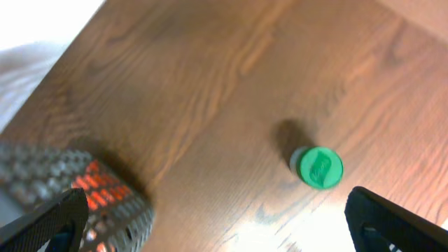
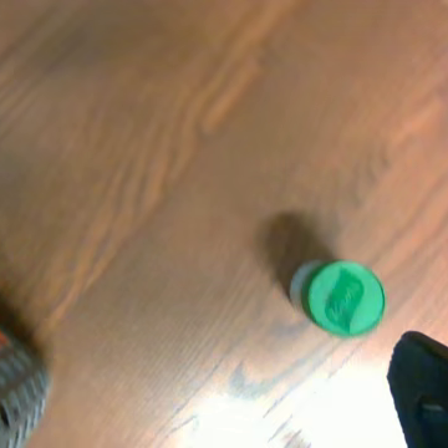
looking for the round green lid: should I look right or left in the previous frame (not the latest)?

Right

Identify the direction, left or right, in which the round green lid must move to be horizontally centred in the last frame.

Left

